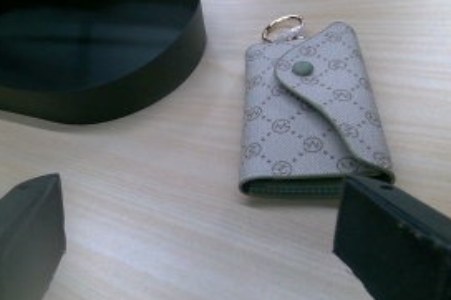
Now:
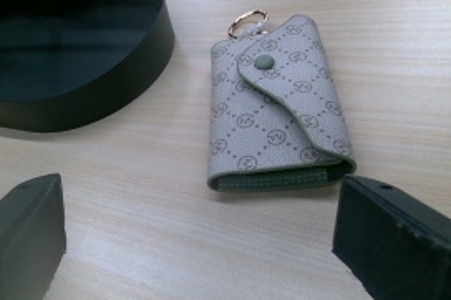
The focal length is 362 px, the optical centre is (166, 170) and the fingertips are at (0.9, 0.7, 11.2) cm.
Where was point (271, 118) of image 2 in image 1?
[307, 125]
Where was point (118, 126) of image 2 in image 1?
[147, 123]
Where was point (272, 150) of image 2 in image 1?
[308, 157]
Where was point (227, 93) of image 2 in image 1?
[263, 97]
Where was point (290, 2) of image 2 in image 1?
[327, 9]
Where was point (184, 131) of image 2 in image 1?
[216, 133]
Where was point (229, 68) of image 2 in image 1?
[265, 72]
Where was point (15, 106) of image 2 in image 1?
[42, 96]
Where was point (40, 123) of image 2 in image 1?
[67, 114]
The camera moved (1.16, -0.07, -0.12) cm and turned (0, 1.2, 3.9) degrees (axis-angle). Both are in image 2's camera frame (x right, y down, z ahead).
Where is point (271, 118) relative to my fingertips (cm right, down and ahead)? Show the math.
In image 1: (307, 125)
Lens distortion: small
Corrected for the turn = (307, 125) rotated by (0, -1.2, -3.9) degrees = (295, 116)
Disparity in x = 295 - 271 = 24 px
Pixels from centre = 295 - 166 = 129 px
Depth = (focal length * move right - pixels from centre * move ahead) / disparity = (362 * 1.16 - 129 * (-0.12)) / 24 = (419.92 - (-15.48)) / 24 = 435.4 / 24 = 18.1 cm
Right of the camera = (x - centre x) * depth / focal length = (271 - 166) * 18.1 / 362 = 5.3 cm
Down from the camera = (y - centre y) * depth / focal length = (118 - 170) * 18.1 / 362 = -2.6 cm
Offset = (right, down, depth) - fingertips = (5.3, -2.6, 18.1) - (0.9, 0.7, 11.2) = (4.4, -3.3, 6.9) cm
Between the fingers? no
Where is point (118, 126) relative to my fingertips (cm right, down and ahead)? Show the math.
In image 1: (147, 123)
Lens distortion: small
Corrected for the turn = (147, 123) rotated by (0, -1.2, -3.9) degrees = (136, 125)
Disparity in x = 136 - 118 = 18 px
Pixels from centre = 136 - 166 = -30 px
Depth = (focal length * move right - pixels from centre * move ahead) / disparity = (362 * 1.16 - (-30) * (-0.12)) / 18 = (419.92 - 3.6) / 18 = 416.32 / 18 = 23.1 cm
Right of the camera = (x - centre x) * depth / focal length = (118 - 166) * 23.1 / 362 = -3.1 cm
Down from the camera = (y - centre y) * depth / focal length = (126 - 170) * 23.1 / 362 = -2.8 cm
Offset = (right, down, depth) - fingertips = (-3.1, -2.8, 23.1) - (0.9, 0.7, 11.2) = (-4.0, -3.5, 11.9) cm
Between the fingers? no
